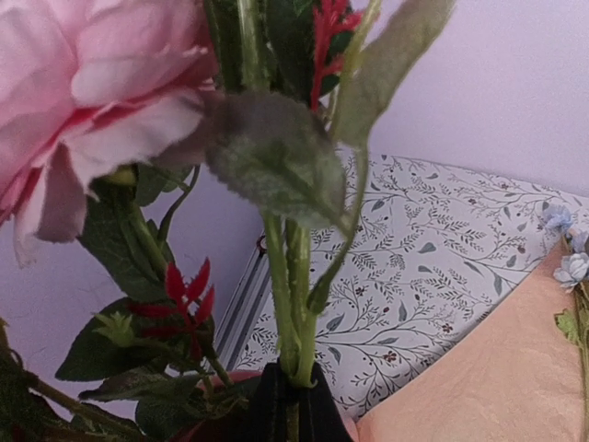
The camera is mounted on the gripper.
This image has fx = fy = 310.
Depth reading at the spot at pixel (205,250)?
402 millimetres
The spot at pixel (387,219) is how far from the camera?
511 millimetres
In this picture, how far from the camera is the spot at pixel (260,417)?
63 millimetres
